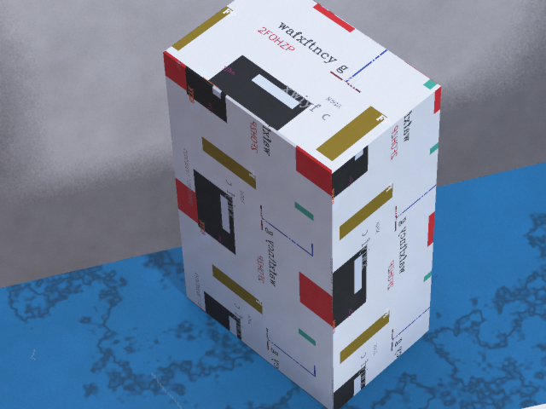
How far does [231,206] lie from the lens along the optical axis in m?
0.869

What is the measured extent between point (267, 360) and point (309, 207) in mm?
135

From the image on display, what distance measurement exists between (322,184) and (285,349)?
5.30 inches

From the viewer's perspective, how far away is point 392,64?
2.704 feet

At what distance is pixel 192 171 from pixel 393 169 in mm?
96

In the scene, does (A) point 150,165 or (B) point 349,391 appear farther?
(A) point 150,165

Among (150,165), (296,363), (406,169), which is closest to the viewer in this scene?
(406,169)

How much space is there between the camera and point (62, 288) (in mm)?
964

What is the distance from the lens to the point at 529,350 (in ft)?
3.067

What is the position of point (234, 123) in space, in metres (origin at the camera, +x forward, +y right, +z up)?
(0.824, -0.015, 0.032)

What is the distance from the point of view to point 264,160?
82.4cm

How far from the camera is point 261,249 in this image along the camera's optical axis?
87.2 centimetres

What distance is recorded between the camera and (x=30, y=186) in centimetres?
131.6

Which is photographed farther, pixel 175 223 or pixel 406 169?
pixel 175 223

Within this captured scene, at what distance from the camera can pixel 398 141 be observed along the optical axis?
816 millimetres

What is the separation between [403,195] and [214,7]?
420 millimetres

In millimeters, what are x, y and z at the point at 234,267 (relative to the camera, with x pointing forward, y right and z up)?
(902, -17, -28)

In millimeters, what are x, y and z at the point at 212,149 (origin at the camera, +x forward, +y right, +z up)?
(851, -25, 22)

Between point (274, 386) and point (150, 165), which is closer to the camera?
point (274, 386)

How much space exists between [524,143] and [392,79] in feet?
2.014

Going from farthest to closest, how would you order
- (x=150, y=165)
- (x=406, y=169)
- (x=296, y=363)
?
(x=150, y=165)
(x=296, y=363)
(x=406, y=169)

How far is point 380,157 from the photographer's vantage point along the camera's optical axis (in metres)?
0.813

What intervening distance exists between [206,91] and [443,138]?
584mm
